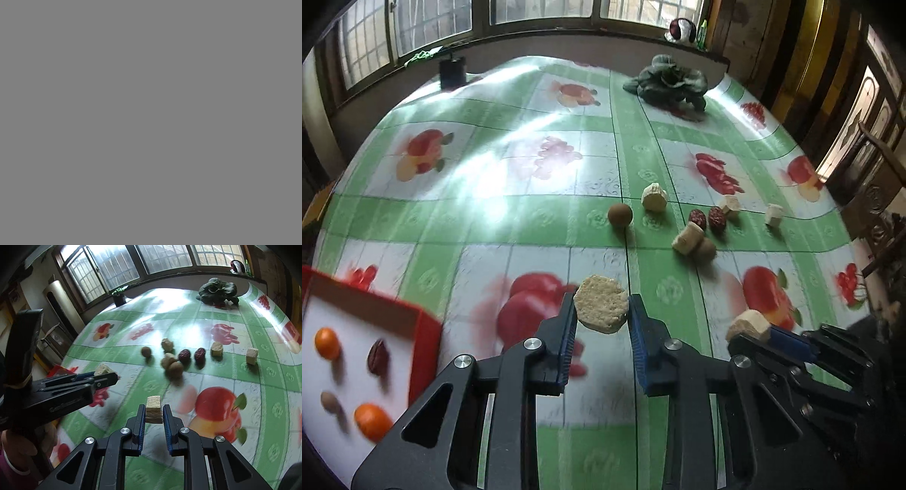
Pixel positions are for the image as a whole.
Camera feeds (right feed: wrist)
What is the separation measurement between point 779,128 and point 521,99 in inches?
19.11

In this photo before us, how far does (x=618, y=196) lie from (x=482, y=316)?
167mm

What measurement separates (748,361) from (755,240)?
0.203m

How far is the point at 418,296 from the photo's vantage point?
150mm

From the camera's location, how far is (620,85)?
42.8 centimetres

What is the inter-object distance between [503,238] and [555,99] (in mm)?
292

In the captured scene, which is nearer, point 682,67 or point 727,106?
point 682,67

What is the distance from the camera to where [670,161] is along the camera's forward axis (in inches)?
11.00

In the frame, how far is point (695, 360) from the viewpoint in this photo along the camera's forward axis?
0.226ft

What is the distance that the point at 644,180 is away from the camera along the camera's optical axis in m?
0.249

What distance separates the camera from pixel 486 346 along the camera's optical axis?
13.8 cm

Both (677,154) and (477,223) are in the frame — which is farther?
(677,154)

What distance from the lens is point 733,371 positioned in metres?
0.060

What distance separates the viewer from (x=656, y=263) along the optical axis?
0.626 ft

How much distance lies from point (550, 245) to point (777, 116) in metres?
1.500

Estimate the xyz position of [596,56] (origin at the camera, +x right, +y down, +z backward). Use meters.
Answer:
(-0.022, -0.976, -0.895)

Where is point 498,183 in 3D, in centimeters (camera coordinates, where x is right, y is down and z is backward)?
(-11.2, -6.7, -22.8)

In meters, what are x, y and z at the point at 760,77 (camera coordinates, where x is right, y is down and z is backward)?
(0.980, -1.045, -0.886)

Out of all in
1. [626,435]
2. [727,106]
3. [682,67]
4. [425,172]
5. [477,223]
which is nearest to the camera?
[626,435]

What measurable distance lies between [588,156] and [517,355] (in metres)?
0.245

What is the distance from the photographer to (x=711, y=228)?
0.220 metres

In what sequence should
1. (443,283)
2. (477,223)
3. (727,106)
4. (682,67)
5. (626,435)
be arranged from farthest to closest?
(727,106), (682,67), (477,223), (443,283), (626,435)

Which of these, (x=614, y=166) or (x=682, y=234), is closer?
(x=682, y=234)
